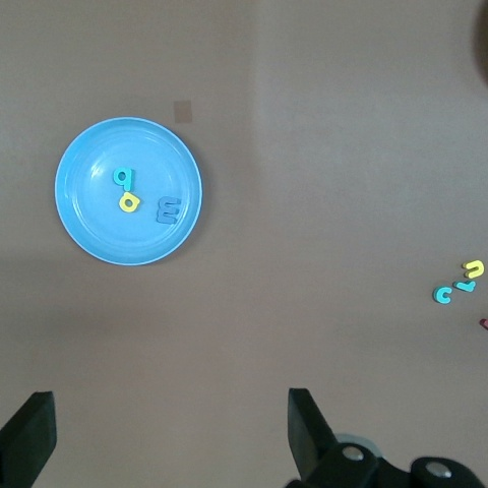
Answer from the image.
fingertip offset to the blue plate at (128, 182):
Left: 8.6 cm; up: 11.9 cm; forward: 38.8 cm
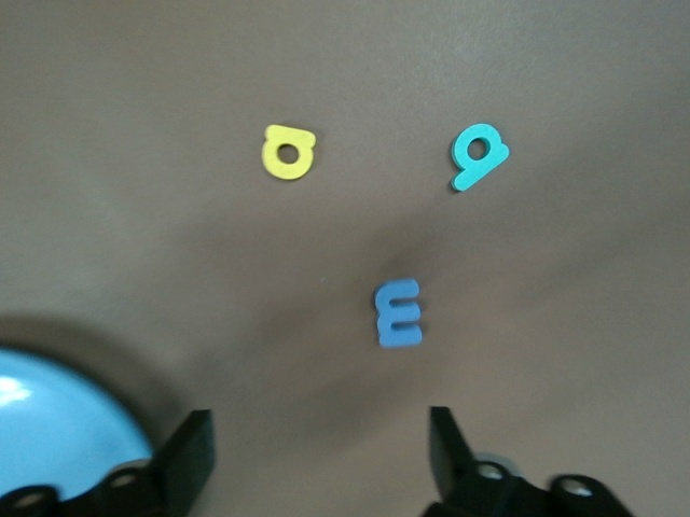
fingertip offset to the blue plate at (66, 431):
Left: 15.7 cm; down: 4.4 cm; forward: 7.7 cm
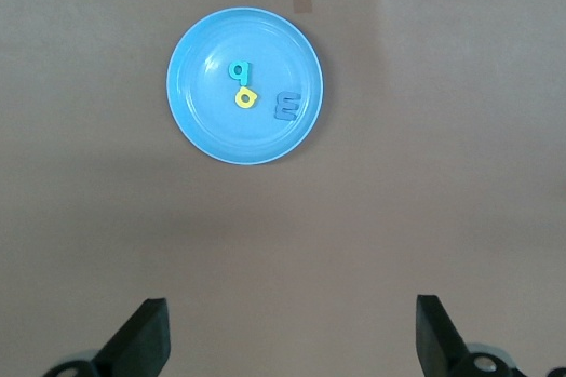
fingertip offset to the blue plate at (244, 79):
Left: 8.9 cm; up: 11.5 cm; forward: 38.9 cm
